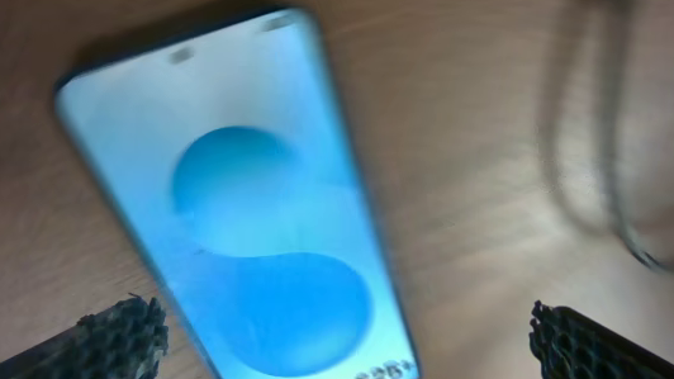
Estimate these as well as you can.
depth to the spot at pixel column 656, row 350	0.216 meters
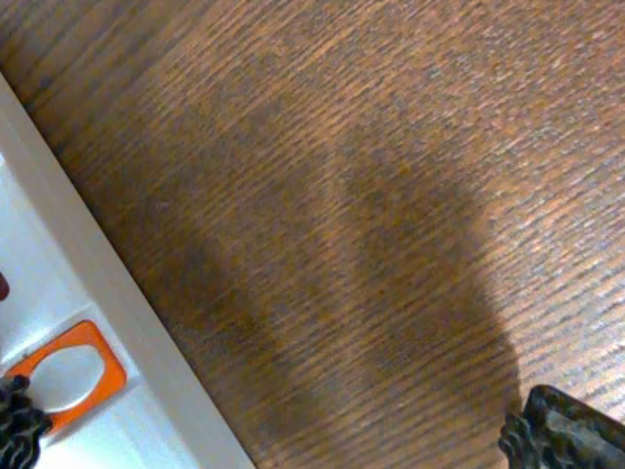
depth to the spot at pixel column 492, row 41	0.098 meters
